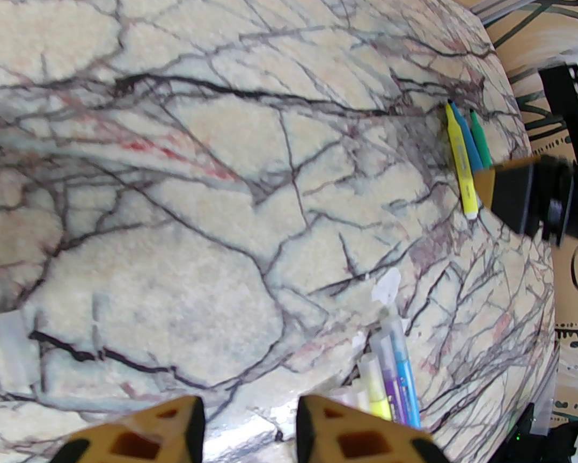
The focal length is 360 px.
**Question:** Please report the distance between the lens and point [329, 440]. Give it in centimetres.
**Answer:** 6.6

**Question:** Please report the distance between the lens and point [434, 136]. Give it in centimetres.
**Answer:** 32.8

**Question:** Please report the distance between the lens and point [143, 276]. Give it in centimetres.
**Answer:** 17.0

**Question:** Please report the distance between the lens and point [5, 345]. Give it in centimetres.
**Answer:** 12.5

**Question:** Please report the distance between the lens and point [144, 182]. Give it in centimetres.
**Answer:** 17.6

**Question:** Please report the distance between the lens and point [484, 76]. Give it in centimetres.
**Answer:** 45.8

